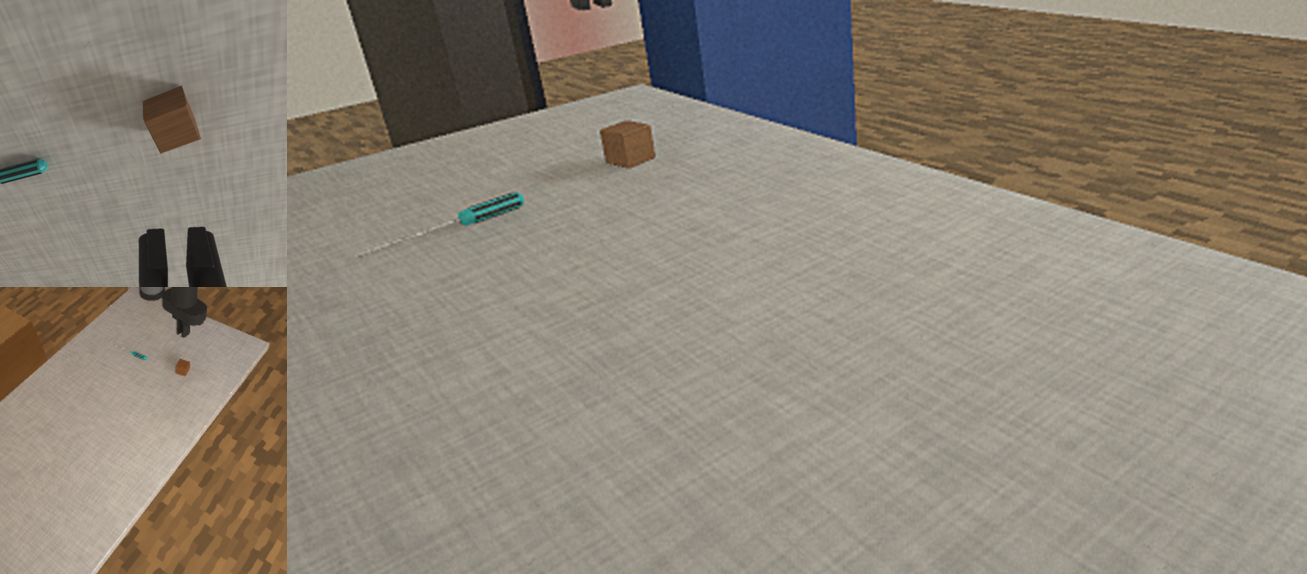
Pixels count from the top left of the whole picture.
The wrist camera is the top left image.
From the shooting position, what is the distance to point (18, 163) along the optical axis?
0.276m

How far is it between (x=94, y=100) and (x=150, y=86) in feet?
0.149

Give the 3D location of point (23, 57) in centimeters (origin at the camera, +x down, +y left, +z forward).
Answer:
(-6.2, 8.6, 22.3)

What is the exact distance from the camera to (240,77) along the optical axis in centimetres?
23.4

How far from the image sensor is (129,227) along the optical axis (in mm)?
324

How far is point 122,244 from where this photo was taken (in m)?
0.339

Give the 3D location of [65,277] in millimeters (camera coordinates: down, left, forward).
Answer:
(161, 93, 372)

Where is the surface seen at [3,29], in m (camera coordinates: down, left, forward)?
(-0.078, 0.096, 0.212)

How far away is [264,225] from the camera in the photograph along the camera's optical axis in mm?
323

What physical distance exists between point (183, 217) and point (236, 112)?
0.124 m

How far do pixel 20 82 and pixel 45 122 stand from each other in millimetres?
37

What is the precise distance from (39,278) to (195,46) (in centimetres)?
32.1

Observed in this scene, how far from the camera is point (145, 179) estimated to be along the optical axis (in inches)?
11.34

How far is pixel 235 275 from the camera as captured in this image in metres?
0.372

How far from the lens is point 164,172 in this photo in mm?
283

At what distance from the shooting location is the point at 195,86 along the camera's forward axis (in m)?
0.237

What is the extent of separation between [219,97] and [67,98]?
0.119 metres
